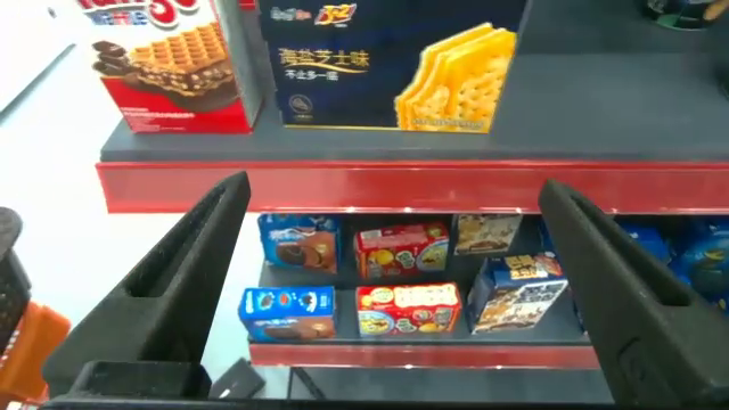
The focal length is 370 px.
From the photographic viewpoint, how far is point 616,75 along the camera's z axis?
13.26 inches

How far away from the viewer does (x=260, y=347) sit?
1.973 feet

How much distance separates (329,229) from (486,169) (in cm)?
36.7

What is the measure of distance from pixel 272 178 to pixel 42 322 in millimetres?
273

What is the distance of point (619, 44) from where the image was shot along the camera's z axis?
371mm

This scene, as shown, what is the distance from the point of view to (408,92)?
256 mm

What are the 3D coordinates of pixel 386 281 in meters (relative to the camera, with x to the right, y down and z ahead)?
(0.036, 0.128, 0.653)

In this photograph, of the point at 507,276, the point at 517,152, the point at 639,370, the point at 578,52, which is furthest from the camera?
the point at 507,276

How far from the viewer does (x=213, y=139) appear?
0.932ft

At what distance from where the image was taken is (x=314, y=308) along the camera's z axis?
1.806ft

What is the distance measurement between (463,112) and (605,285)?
199 mm

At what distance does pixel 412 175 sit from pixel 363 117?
2.20 inches

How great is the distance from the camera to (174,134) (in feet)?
0.94

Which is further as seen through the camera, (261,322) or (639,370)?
(261,322)

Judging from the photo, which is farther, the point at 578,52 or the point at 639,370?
the point at 578,52

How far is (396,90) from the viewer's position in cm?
25.6

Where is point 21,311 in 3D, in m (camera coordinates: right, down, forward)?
(-0.307, 0.092, 0.328)

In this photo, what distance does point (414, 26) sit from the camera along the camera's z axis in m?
0.22

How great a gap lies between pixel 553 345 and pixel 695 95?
38.5cm

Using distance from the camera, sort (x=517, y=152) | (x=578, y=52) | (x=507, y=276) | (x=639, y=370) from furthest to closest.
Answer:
(x=507, y=276) > (x=578, y=52) > (x=517, y=152) > (x=639, y=370)

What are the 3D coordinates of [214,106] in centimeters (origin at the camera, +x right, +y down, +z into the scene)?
(-10.8, -7.3, 26.8)

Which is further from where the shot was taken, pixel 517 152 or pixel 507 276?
pixel 507 276

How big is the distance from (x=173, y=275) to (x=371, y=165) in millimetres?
197
